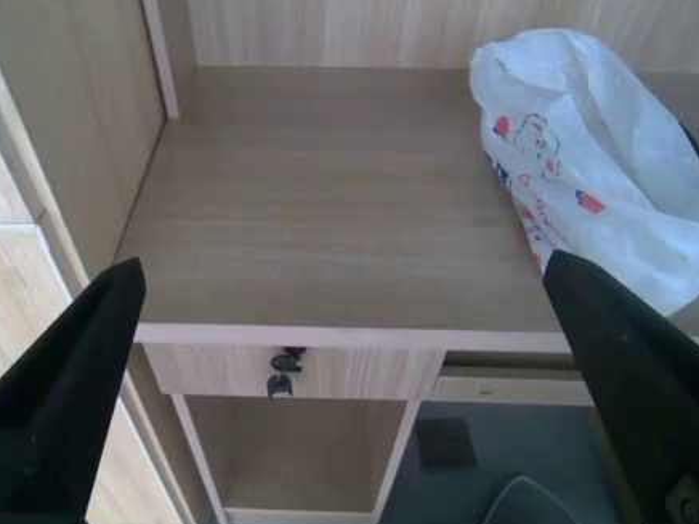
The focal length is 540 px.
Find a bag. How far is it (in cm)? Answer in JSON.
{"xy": [622, 202], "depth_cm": 39.6}
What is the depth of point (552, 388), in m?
0.528
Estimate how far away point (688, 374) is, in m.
0.089
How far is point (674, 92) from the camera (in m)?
0.698
